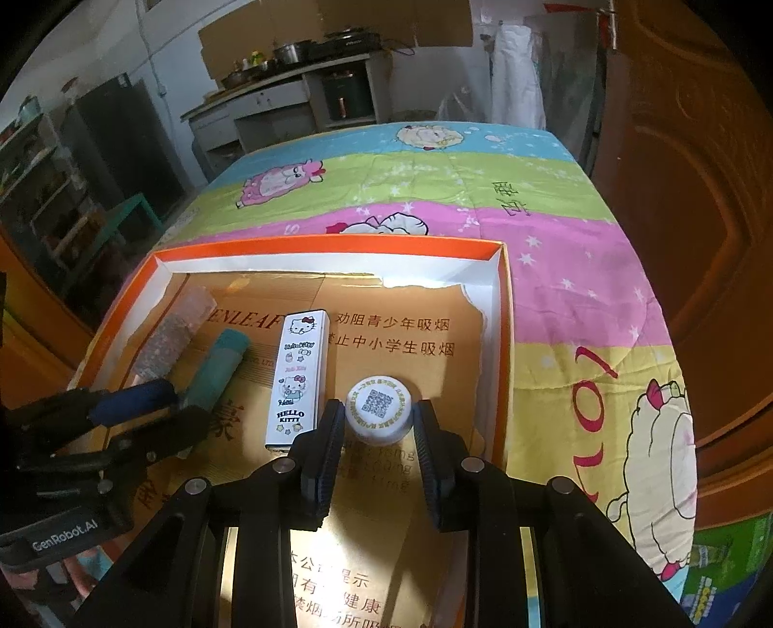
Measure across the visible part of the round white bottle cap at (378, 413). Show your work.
Real size: about 3.0 cm
Edges: (378, 375), (378, 445)
Size in pixels = 445 - 375 = 70 px
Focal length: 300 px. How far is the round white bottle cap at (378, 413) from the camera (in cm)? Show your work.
Distance from the camera = focal length * real size / size in pixels = 300 * 3.0 / 70 = 12.9 cm
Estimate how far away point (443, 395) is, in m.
0.133
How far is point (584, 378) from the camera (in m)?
0.129
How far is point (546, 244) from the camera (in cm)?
18.7
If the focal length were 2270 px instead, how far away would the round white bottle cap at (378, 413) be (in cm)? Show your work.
Distance from the camera = focal length * real size / size in pixels = 2270 * 3.0 / 70 = 97.3 cm
